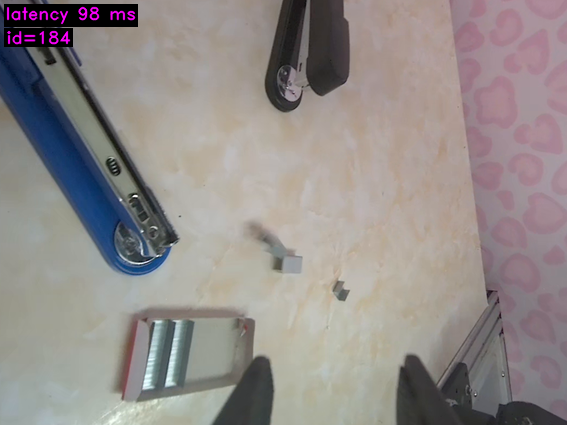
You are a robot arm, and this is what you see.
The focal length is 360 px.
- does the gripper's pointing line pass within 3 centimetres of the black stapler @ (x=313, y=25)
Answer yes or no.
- no
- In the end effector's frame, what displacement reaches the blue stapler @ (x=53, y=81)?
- Should be 12.5 centimetres to the left, 4.7 centimetres up and 10.3 centimetres forward.
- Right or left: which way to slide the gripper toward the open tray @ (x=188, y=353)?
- Left for the open tray @ (x=188, y=353).
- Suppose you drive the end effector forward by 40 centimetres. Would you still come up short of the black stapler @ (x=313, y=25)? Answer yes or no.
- no
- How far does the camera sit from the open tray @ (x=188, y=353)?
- 22.6 centimetres or so.
